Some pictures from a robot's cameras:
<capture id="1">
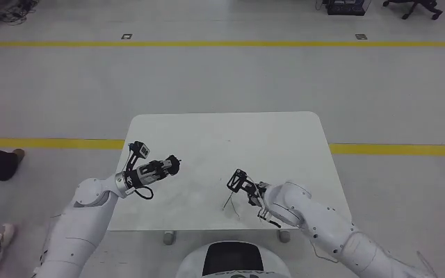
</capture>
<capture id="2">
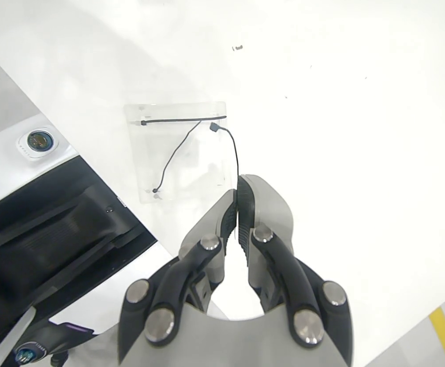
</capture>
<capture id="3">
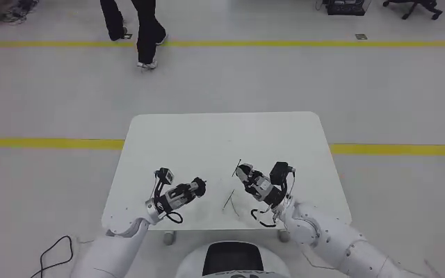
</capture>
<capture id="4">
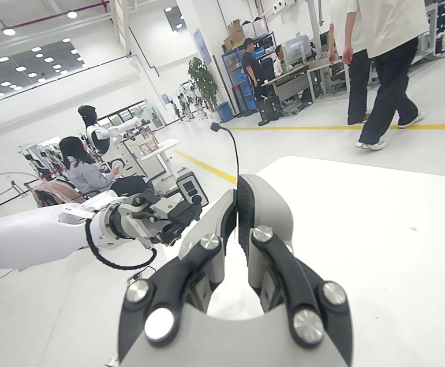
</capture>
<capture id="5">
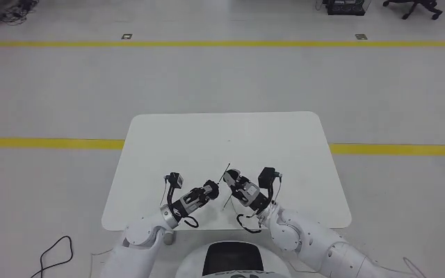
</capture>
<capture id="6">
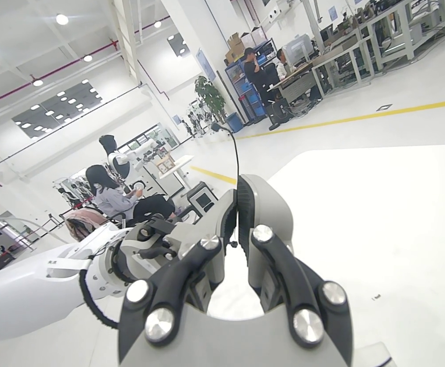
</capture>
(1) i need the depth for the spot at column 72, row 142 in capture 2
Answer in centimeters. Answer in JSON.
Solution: {"answer_cm": 21.9}
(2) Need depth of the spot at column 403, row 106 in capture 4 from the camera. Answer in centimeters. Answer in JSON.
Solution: {"answer_cm": 177.1}
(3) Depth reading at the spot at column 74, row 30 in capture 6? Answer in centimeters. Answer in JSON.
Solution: {"answer_cm": 485.1}
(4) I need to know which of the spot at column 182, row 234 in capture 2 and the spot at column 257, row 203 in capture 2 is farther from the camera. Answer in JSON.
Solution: {"answer": "spot at column 182, row 234 in capture 2"}
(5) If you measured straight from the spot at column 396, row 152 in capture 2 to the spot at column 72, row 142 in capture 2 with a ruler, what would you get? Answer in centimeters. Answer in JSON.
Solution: {"answer_cm": 40.1}
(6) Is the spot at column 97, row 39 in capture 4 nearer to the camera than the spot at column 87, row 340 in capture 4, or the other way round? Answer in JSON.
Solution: {"answer": "spot at column 87, row 340 in capture 4"}
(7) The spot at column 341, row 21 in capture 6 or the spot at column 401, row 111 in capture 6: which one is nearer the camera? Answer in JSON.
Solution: {"answer": "spot at column 401, row 111 in capture 6"}
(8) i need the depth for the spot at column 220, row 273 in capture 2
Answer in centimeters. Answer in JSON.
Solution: {"answer_cm": 8.7}
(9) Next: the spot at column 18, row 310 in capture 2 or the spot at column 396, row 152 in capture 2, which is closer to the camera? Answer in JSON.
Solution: {"answer": "spot at column 396, row 152 in capture 2"}
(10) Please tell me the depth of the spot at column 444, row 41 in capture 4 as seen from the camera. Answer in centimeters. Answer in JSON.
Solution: {"answer_cm": 320.2}
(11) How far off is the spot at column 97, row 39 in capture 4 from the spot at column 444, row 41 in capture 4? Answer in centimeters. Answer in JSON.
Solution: {"answer_cm": 762.3}
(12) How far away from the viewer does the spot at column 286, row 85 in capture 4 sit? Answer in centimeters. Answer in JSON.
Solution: {"answer_cm": 393.0}
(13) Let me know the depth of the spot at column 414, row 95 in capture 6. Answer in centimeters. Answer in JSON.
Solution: {"answer_cm": 198.1}
